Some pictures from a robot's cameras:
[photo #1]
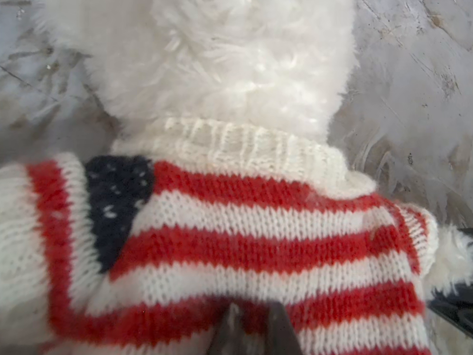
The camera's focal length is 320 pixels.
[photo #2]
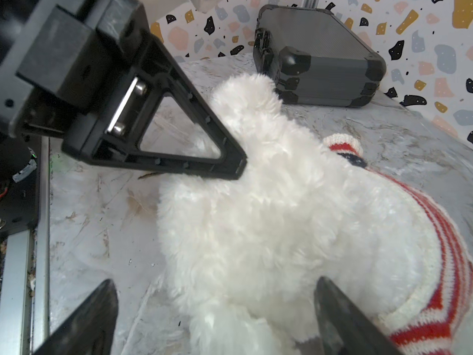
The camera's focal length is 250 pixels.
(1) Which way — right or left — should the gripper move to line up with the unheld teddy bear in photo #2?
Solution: right
